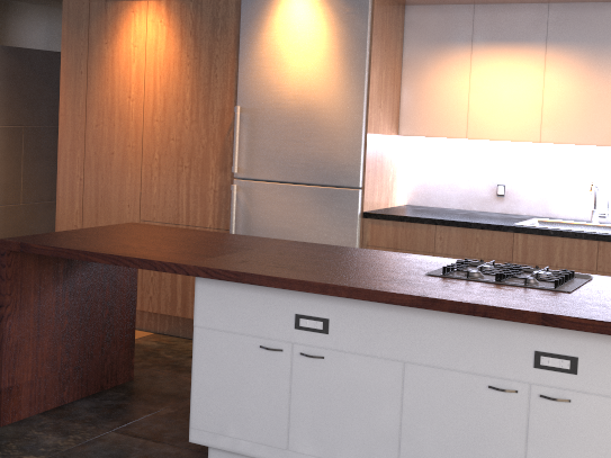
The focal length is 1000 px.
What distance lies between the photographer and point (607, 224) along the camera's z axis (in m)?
6.46

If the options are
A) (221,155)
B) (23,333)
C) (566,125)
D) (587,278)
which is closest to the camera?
(587,278)

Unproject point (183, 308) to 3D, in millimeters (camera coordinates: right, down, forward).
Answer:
(-877, 574, 7178)

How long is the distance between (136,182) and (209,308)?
114 inches

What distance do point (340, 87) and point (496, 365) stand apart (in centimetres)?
288

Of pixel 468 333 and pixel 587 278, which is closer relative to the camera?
pixel 468 333

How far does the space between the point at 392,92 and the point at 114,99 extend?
208 cm

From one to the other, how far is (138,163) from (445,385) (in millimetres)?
3785

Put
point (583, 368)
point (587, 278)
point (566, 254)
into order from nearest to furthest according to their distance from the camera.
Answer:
point (583, 368) → point (587, 278) → point (566, 254)

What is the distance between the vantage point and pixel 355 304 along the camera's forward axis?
4.25 m

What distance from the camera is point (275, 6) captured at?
21.6 feet

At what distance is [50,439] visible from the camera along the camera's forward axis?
492 centimetres

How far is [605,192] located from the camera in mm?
6586

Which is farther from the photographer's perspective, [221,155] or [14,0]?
[14,0]

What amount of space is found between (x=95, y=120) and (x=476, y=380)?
429 centimetres

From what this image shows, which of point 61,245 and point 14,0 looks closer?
point 61,245

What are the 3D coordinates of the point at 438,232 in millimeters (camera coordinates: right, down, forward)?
(825, 18, 6286)

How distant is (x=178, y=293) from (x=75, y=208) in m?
1.10

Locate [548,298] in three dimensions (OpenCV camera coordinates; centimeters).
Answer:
(97, 28, 409)

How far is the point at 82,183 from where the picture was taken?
7498 mm

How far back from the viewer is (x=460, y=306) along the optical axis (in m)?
3.93

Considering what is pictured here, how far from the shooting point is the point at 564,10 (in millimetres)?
6367

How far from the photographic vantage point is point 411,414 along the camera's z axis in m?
4.18
